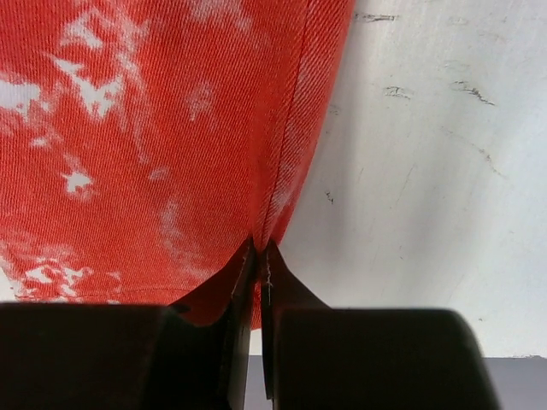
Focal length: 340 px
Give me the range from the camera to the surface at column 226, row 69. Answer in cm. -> 10.3 cm
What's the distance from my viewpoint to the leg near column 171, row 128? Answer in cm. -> 11.4 cm
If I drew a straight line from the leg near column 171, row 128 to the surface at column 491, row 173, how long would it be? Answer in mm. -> 117 mm
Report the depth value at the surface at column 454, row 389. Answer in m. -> 0.030 m
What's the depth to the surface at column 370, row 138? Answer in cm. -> 11.5 cm
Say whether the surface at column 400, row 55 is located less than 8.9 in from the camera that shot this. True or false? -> true
